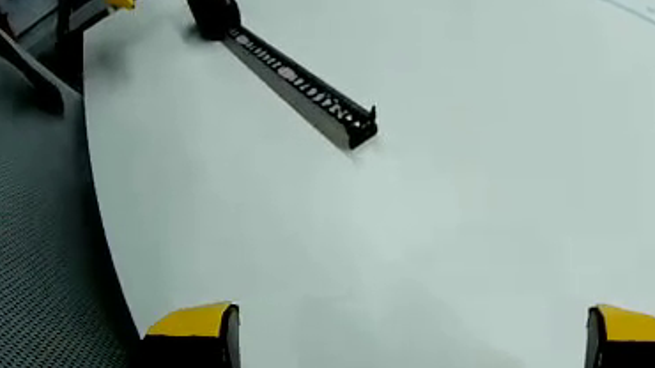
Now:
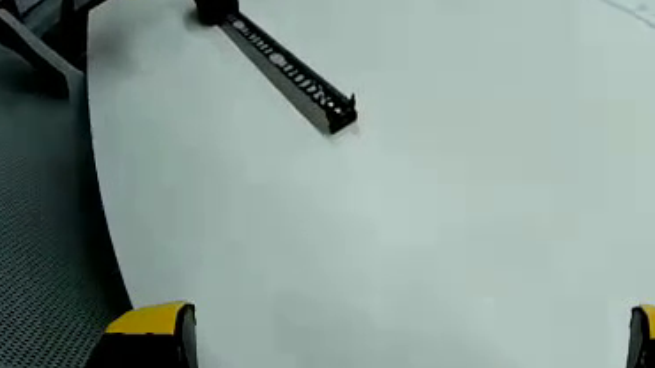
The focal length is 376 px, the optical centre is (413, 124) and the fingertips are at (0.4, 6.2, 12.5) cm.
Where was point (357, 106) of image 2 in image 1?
[377, 119]
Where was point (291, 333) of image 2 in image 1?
[305, 343]
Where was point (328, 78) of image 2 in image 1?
[343, 92]
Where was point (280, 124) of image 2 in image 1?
[293, 139]
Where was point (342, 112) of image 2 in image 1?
[362, 125]
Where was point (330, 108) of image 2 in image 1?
[348, 122]
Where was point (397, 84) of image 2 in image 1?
[408, 91]
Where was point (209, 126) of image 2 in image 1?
[216, 143]
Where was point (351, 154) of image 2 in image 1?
[368, 167]
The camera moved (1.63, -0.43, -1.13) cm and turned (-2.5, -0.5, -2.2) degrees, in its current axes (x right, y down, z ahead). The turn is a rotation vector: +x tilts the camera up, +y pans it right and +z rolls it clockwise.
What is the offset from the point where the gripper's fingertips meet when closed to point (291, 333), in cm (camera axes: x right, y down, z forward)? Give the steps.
Same point in image 1: (305, 343)
Lens distortion: too large to triangulate
Depth by eye ≈ 16.8 cm
Right of the camera ≈ -6.4 cm
Down from the camera ≈ 11.0 cm
Offset = (right, down, depth) - fingertips = (-6.4, 11.0, 16.8) - (0.4, 6.2, 12.5) = (-6.8, 4.8, 4.3) cm
Would the fingertips close on that exact spot? no
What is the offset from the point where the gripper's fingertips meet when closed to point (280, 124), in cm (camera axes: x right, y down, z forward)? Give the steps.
Same point in image 1: (293, 139)
Lens distortion: too large to triangulate
Depth by eye ≈ 27.2 cm
Right of the camera ≈ -10.0 cm
Down from the camera ≈ 0.0 cm
Offset = (right, down, depth) - fingertips = (-10.0, 0.0, 27.2) - (0.4, 6.2, 12.5) = (-10.4, -6.2, 14.7) cm
Would the fingertips close on that exact spot? no
